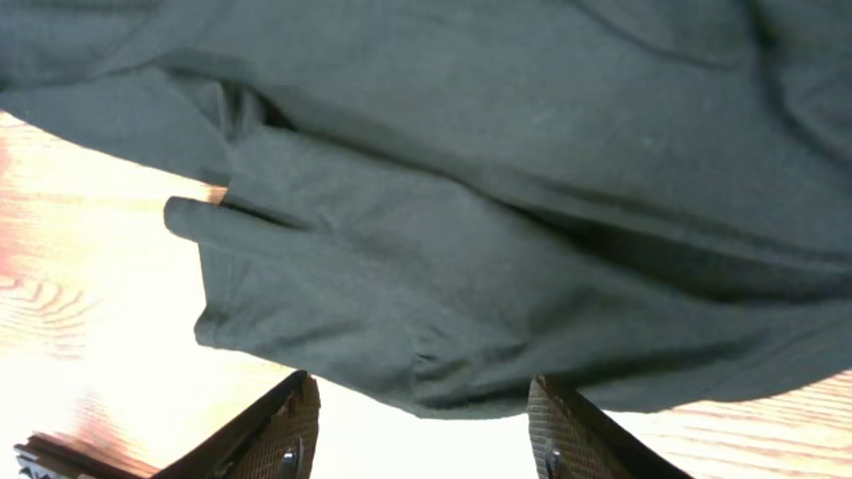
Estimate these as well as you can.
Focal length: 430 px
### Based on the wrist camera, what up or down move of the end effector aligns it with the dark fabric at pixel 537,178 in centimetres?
0.6 centimeters up

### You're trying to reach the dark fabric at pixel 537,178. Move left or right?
Right

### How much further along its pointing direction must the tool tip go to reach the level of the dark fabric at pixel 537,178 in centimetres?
14.5 centimeters

